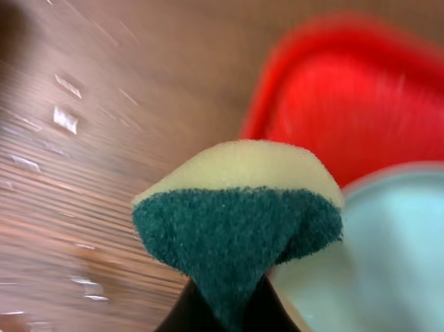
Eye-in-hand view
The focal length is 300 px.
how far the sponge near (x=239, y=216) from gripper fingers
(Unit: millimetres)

Approx. 38 millimetres.

